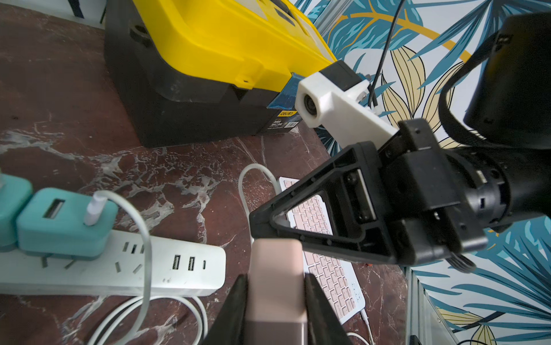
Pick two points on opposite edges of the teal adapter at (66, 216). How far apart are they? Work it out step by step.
Actual size ≈ 4.2 cm
Edges: (58, 256), (72, 192)
Size in pixels = √((72 - 58)² + (256 - 192)²) = 66 px
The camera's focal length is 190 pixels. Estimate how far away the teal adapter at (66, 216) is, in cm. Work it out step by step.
Distance from the camera = focal length × actual size / size in pixels = 190 × 4.2 / 66 = 12.1 cm
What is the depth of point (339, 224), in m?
0.140
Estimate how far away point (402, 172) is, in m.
0.098
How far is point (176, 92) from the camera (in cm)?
16.1
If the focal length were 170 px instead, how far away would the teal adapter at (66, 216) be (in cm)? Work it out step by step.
Distance from the camera = focal length × actual size / size in pixels = 170 × 4.2 / 66 = 10.8 cm
